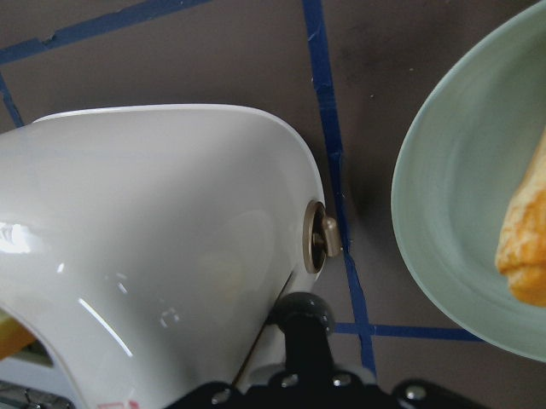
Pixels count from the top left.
Estimate the real-world distance between the spot at (2, 234) and the brown knob @ (322, 243). I need it in m.

0.139 meters

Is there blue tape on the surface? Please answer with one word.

Yes

How far is the spot at (11, 297) away from the spot at (469, 350) in m?

0.267 meters

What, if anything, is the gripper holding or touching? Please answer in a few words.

Apparently the glossy white object.

From this vantage point, how far off is the brown knob @ (322, 243) in m?

0.207 meters

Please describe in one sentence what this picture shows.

A glossy white object with a metal knob on its side stands on a dark brown surface marked with blue tape, beside a pale green dish holding an orange-brown item, with a black gripper visible at the bottom edge.

